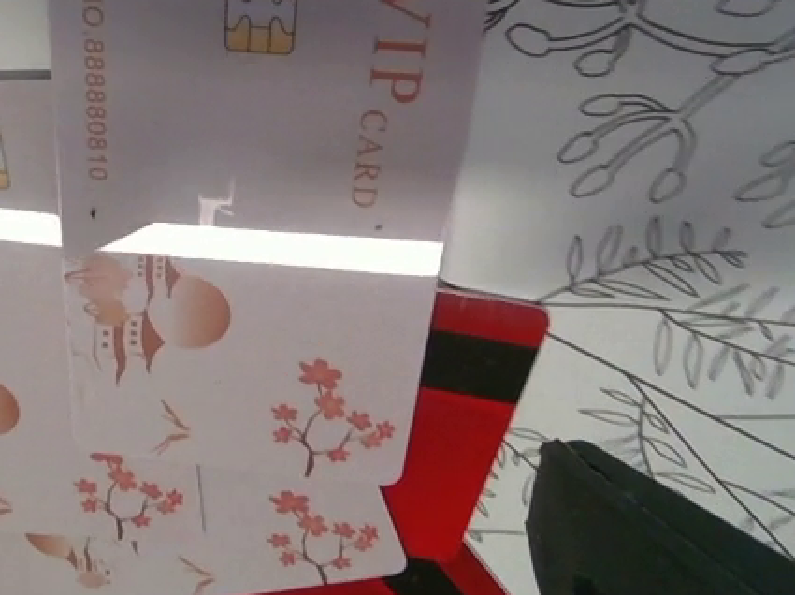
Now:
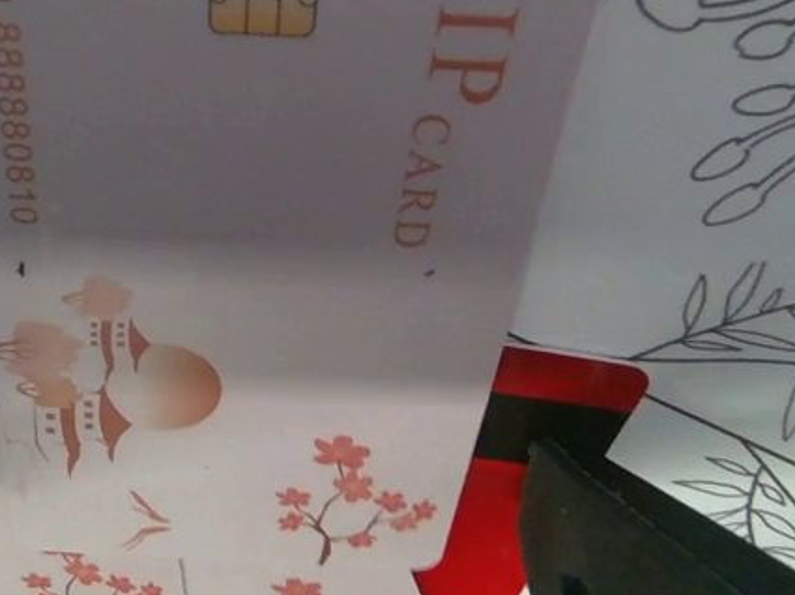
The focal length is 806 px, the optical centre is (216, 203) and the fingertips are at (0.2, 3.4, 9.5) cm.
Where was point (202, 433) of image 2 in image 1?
[215, 352]
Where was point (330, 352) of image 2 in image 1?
[309, 288]
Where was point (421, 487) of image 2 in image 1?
[382, 408]
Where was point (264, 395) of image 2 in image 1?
[261, 321]
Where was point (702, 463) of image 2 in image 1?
[599, 394]
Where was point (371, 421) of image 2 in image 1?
[341, 348]
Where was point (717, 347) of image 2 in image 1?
[596, 293]
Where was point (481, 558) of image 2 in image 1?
[434, 477]
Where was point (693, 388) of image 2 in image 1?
[583, 328]
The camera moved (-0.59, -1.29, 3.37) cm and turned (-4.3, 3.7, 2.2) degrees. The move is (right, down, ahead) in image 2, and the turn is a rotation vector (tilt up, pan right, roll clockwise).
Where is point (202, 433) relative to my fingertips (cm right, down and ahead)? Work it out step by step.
Match in image 1: (215, 352)
Lens distortion: small
Corrected for the turn = (215, 352) rotated by (4.3, -3.7, -2.2) degrees = (168, 291)
Disparity in y = 291 - 433 = -142 px
Pixels from centre = 291 - 203 = 88 px
Depth = (focal length × move down - pixels from centre × move ahead) / disparity = (806 × (-1.29) - 88 × 3.37) / (-142) = (-1039.74 - 296.56) / (-142) = -1336.3 / (-142) = 9.4 cm
Right of the camera = (x - centre x) × depth / focal length = (202 - 216) × 9.4 / 806 = -0.2 cm
Down from the camera = (y - centre y) × depth / focal length = (433 - 203) × 9.4 / 806 = 2.7 cm
Offset = (right, down, depth) - fingertips = (-0.2, 2.7, 9.4) - (0.2, 3.4, 9.5) = (-0.4, -0.7, -0.1) cm
Between the fingers? yes
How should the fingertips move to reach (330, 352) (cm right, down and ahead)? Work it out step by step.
Match in image 1: (309, 288)
Lens distortion: small
Corrected for the turn = (309, 288) rotated by (4.3, -3.7, -2.2) degrees = (258, 224)
Disparity in y = 224 - 352 = -128 px
Pixels from centre = 224 - 203 = 21 px
Depth = (focal length × move down - pixels from centre × move ahead) / disparity = (806 × (-1.29) - 21 × 3.37) / (-128) = (-1039.74 - 70.77) / (-128) = -1110.51 / (-128) = 8.7 cm
Right of the camera = (x - centre x) × depth / focal length = (330 - 216) × 8.7 / 806 = 1.2 cm
Down from the camera = (y - centre y) × depth / focal length = (352 - 203) × 8.7 / 806 = 1.6 cm
Offset = (right, down, depth) - fingertips = (1.2, 1.6, 8.7) - (0.2, 3.4, 9.5) = (1.0, -1.8, -0.8) cm
Between the fingers? no
